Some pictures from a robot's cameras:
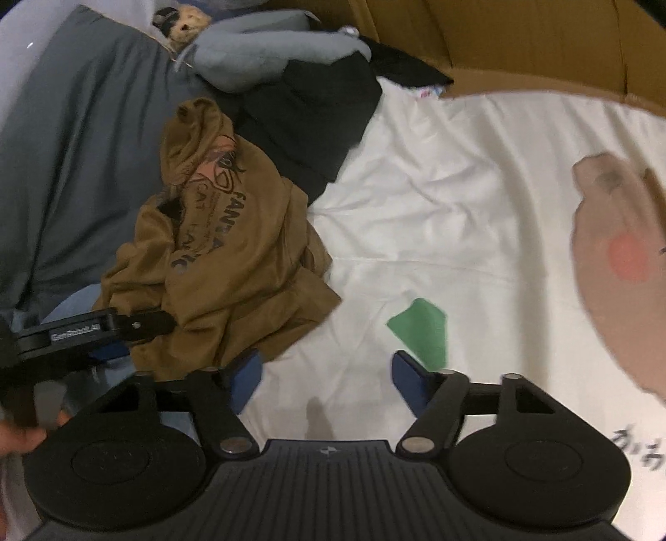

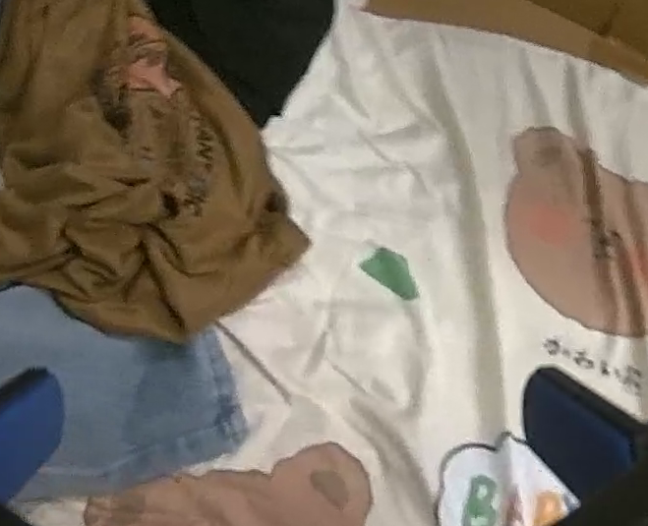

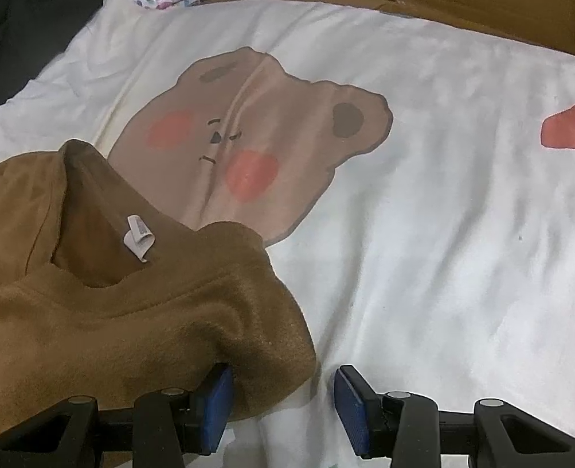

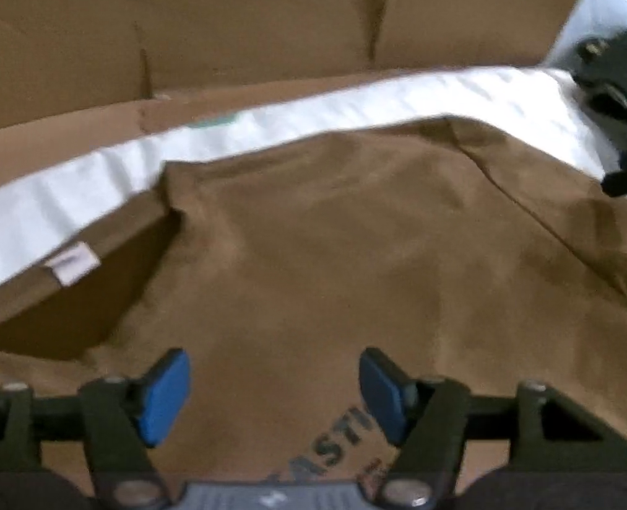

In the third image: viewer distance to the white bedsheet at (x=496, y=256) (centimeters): 18.2
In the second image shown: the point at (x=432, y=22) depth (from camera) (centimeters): 79.4
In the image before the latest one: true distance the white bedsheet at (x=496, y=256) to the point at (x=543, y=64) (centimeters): 20.7
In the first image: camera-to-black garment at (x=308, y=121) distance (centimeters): 28.9
